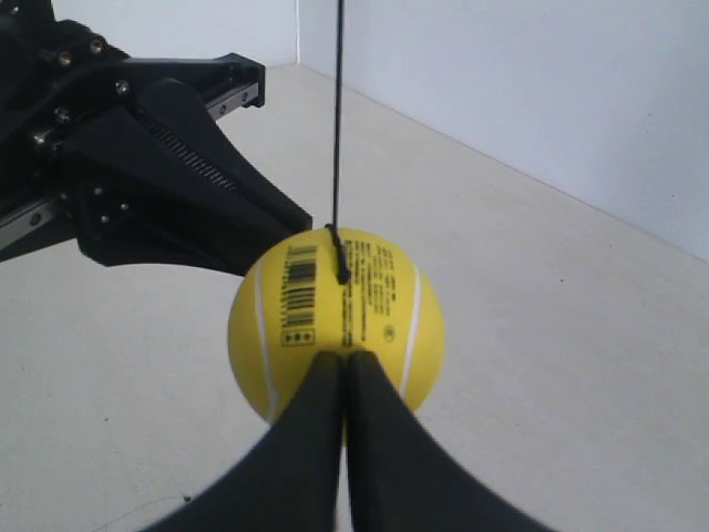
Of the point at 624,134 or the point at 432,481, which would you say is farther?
the point at 624,134

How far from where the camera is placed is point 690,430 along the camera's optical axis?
347 millimetres

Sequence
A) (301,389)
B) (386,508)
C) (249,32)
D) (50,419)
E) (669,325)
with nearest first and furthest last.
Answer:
1. (386,508)
2. (301,389)
3. (50,419)
4. (669,325)
5. (249,32)

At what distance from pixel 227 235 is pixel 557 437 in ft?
0.884

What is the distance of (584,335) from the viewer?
41.7 centimetres

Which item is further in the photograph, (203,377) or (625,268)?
(625,268)

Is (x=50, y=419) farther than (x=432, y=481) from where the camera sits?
Yes

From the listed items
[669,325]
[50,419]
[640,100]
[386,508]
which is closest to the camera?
[386,508]

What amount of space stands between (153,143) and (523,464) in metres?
0.277

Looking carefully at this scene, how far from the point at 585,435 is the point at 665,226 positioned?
277mm

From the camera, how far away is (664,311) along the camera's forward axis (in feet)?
1.456

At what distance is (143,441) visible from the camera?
329mm

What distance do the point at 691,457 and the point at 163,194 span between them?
1.122 ft

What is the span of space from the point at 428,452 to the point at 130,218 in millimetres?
132

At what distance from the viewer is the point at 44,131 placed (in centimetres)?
16.0

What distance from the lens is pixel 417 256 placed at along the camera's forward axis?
0.497 m

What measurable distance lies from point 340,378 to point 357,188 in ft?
1.665

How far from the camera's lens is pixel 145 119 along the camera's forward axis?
16.5 centimetres

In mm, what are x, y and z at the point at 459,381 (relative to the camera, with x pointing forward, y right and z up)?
(374, 72, -93)

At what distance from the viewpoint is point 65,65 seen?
0.166m

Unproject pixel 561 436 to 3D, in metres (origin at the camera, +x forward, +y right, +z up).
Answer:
(0.341, 0.129, -0.118)

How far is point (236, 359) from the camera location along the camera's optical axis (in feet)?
0.401

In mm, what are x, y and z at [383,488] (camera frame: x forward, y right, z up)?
(68, 4, -30)
